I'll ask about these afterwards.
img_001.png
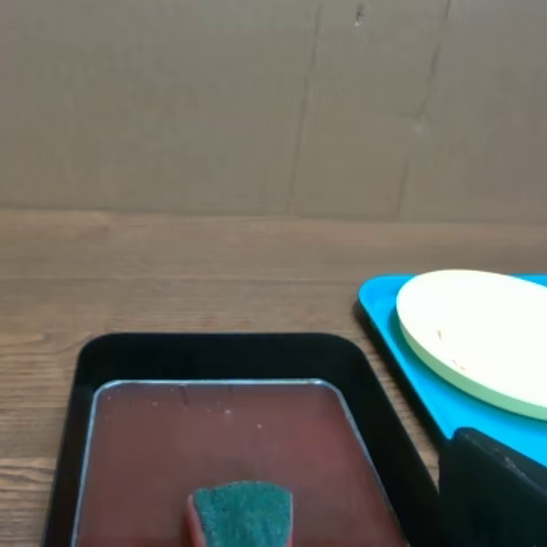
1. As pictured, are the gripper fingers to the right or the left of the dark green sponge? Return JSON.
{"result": "left"}
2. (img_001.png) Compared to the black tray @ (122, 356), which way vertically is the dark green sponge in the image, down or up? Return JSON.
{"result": "down"}
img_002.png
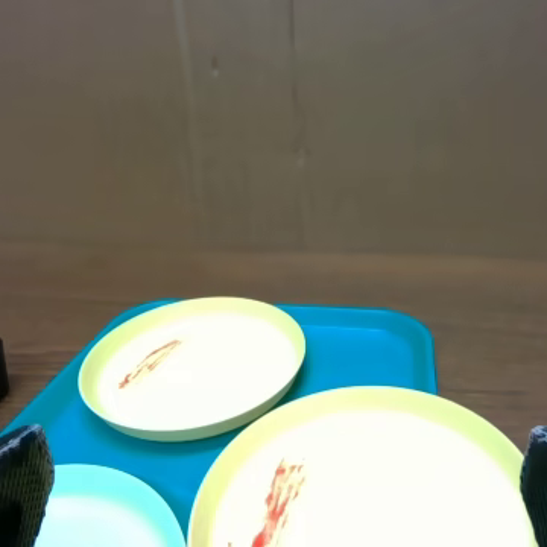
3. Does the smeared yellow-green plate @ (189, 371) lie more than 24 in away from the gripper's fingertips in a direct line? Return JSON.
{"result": false}
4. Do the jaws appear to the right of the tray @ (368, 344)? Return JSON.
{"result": false}
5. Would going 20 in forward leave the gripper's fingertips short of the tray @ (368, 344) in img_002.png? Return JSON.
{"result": false}
